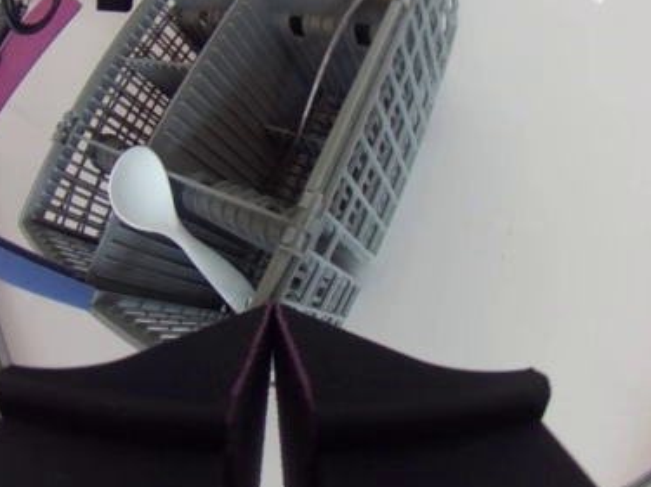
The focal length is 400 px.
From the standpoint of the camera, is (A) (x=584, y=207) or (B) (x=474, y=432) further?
(A) (x=584, y=207)

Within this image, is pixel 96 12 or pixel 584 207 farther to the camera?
pixel 96 12

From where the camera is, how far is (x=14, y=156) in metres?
0.384

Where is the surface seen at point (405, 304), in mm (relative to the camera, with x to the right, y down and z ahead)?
(45, 34, 217)

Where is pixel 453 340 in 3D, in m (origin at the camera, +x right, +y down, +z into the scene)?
(0.071, 0.054, 0.204)

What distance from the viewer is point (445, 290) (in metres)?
0.213

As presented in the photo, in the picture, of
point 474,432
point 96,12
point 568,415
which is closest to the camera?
point 474,432

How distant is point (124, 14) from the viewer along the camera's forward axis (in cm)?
38.2

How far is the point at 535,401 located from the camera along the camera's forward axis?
4.5cm

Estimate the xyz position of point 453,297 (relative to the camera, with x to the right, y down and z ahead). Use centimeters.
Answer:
(7.1, 3.0, 21.0)

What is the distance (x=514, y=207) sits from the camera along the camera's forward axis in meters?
0.211

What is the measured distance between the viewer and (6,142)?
0.402m

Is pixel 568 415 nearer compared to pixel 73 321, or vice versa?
pixel 568 415

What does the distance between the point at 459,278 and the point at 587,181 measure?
10.2 cm

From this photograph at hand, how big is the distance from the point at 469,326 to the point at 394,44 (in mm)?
149

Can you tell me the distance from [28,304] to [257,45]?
0.333 meters

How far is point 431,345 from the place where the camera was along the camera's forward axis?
207 mm

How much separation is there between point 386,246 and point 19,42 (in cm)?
73.8

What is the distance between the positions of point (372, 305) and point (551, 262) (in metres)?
0.106

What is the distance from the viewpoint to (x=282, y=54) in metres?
0.198

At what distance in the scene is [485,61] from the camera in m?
0.236

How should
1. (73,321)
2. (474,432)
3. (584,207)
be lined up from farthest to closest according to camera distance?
(73,321) > (584,207) > (474,432)

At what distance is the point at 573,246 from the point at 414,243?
9.7 centimetres
